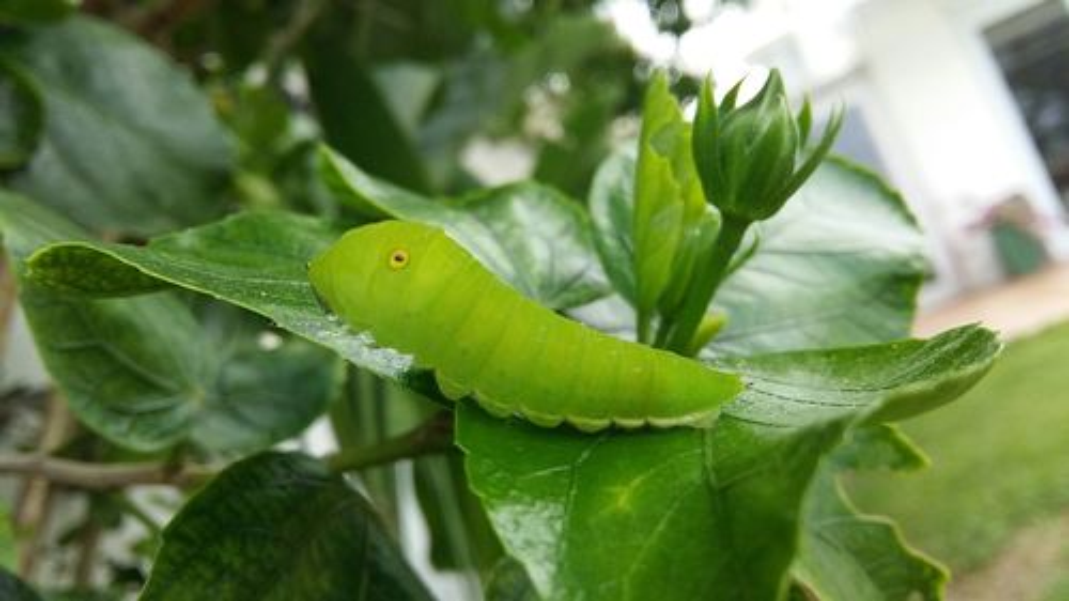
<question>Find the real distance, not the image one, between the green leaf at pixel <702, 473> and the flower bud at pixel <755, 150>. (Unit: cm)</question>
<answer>3.7 cm.</answer>
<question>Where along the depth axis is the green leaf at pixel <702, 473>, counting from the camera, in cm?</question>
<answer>13.1 cm.</answer>
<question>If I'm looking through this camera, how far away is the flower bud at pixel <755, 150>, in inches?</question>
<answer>5.8 in.</answer>
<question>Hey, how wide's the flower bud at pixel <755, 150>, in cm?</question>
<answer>1.5 cm.</answer>
